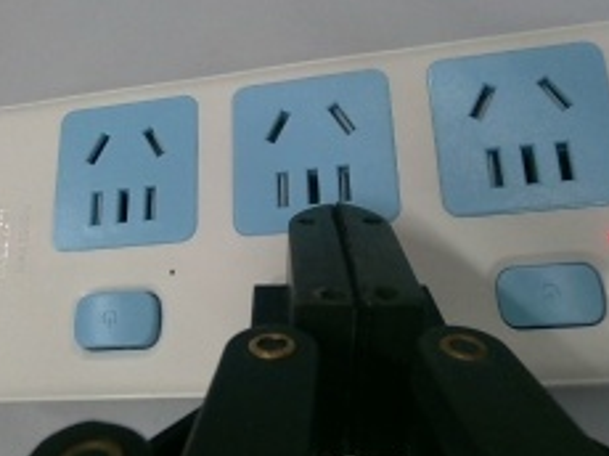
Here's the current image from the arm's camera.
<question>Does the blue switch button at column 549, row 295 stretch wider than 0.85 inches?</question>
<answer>no</answer>
